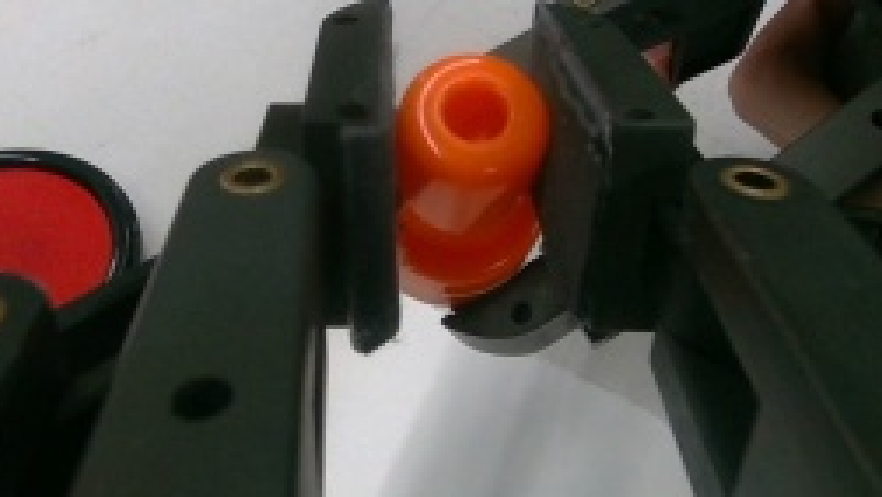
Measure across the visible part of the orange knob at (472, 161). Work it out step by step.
Actual span ≈ 3.2 cm
Edge pixels: (472, 57), (472, 295)
Span in the image = 295 − 57 = 238 px
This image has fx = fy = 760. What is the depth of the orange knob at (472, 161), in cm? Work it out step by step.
Distance = focal length × actual span ÷ span in the image = 760 × 3.2 ÷ 238 = 10.2 cm
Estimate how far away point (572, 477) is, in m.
0.18
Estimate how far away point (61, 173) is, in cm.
20.1
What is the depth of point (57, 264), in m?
0.18
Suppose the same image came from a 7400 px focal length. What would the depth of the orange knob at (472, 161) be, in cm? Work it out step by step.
Distance = focal length × actual span ÷ span in the image = 7400 × 3.2 ÷ 238 = 99.5 cm
